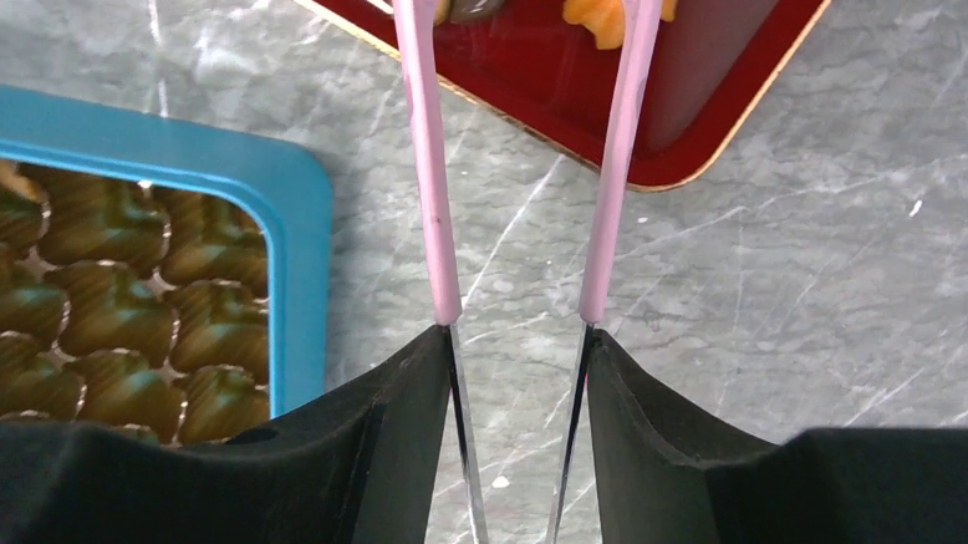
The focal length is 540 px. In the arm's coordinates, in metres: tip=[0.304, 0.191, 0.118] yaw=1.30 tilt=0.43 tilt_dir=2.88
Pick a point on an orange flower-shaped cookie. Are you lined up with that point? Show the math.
Orange flower-shaped cookie: at (591, 6)
Spot straight below the gripper: (526, 209)
Offset right in the image: about 0.025 m
Offset up in the image: about 0.084 m
Image right, in the arm's axes = (cos(yaw), sin(yaw)) = (cos(1.30), sin(1.30)) = (0.267, 0.964)
Image up, in the arm's axes = (-sin(yaw), cos(yaw)) = (-0.964, 0.267)
Move = offset right * image right + offset up * image up = 0.025 * (0.267, 0.964) + 0.084 * (-0.964, 0.267) = (-0.074, 0.047) m
Target = tip + move = (0.304, 0.191) + (-0.074, 0.047) = (0.230, 0.238) m
Distance to move = sqrt((-0.074)^2 + 0.047^2) = 0.088 m
Lined up (within 0.02 m)? 0.088 >= 0.02, so no
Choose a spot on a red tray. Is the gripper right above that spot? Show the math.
Red tray: at (518, 60)
Spot straight below the gripper: (526, 209)
Offset right in the image: about -0.003 m
Offset up in the image: about 0.063 m
Image right, in the arm's axes = (cos(yaw), sin(yaw)) = (cos(1.30), sin(1.30)) = (0.267, 0.964)
Image up, in the arm's axes = (-sin(yaw), cos(yaw)) = (-0.964, 0.267)
Move = offset right * image right + offset up * image up = -0.003 * (0.267, 0.964) + 0.063 * (-0.964, 0.267) = (-0.062, 0.014) m
Target = tip + move = (0.304, 0.191) + (-0.062, 0.014) = (0.242, 0.205) m
Distance to move = sqrt((-0.062)^2 + 0.014^2) = 0.064 m
Lined up (within 0.02 m)? 0.064 >= 0.02, so no
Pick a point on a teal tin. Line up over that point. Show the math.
Teal tin: at (64, 133)
Spot straight below the gripper: (526, 209)
Offset right in the image: about -0.162 m
Offset up in the image: about 0.043 m
Image right, in the arm's axes = (cos(yaw), sin(yaw)) = (cos(1.30), sin(1.30)) = (0.267, 0.964)
Image up, in the arm's axes = (-sin(yaw), cos(yaw)) = (-0.964, 0.267)
Move = offset right * image right + offset up * image up = -0.162 * (0.267, 0.964) + 0.043 * (-0.964, 0.267) = (-0.085, -0.145) m
Target = tip + move = (0.304, 0.191) + (-0.085, -0.145) = (0.219, 0.046) m
Distance to move = sqrt((-0.085)^2 + (-0.145)^2) = 0.168 m
Lined up to begin with (within 0.02 m)? 0.168 >= 0.02, so no
